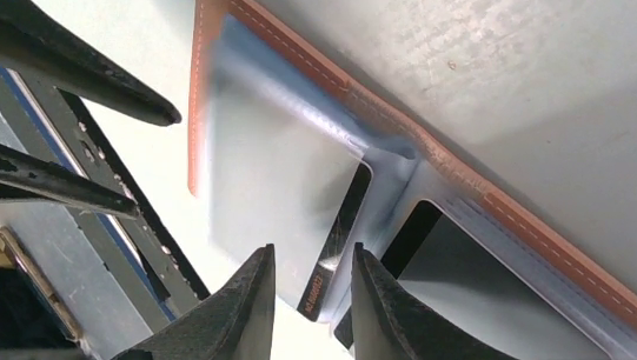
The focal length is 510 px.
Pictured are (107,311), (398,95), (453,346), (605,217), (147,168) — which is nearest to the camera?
(453,346)

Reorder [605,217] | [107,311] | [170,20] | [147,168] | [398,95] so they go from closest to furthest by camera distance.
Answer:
[605,217]
[398,95]
[170,20]
[147,168]
[107,311]

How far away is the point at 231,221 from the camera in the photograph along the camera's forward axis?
0.642 ft

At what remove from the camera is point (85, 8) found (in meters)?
0.212

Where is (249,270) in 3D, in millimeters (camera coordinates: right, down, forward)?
(-17, 22, 120)

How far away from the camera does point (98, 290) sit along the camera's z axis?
0.436m

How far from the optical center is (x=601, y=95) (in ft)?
0.307

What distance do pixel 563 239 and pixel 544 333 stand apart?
0.087 feet

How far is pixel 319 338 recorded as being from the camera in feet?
0.704

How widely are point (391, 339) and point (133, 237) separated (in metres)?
0.260

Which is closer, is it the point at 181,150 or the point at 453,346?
the point at 453,346

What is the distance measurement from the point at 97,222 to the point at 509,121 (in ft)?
0.972

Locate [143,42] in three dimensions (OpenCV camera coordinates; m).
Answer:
(-0.066, -0.052, 0.193)

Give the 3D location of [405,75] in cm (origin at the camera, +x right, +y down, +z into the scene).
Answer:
(2.0, -2.4, 12.0)

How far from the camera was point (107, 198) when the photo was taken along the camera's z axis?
0.444 feet

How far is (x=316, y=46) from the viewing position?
0.135 metres

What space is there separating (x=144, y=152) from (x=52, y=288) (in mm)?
459

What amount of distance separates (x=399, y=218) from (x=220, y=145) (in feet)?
0.242

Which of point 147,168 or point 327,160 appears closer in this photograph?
point 327,160

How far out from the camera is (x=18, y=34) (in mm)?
121

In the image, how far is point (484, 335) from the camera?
0.139 m

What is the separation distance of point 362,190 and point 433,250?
25 mm
